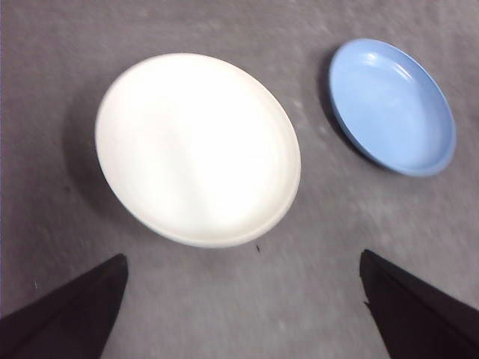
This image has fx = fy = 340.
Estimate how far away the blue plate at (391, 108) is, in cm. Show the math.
Real size ~ 21.0 cm
Edges: (336, 53), (447, 164)
Size in pixels = sqrt((447 - 336)**2 + (164 - 53)**2) = 157 px
Distance from the camera = focal length * real size / size in pixels = 340 * 21.0 / 157 = 45.5 cm
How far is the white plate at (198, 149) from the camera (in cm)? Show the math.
Real size ~ 20.4 cm
Edges: (122, 74), (273, 225)
Size in pixels = sqrt((273 - 122)**2 + (225 - 74)**2) = 214 px
Distance from the camera = focal length * real size / size in pixels = 340 * 20.4 / 214 = 32.4 cm
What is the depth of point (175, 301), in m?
0.298
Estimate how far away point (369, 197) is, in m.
0.416
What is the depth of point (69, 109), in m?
0.325
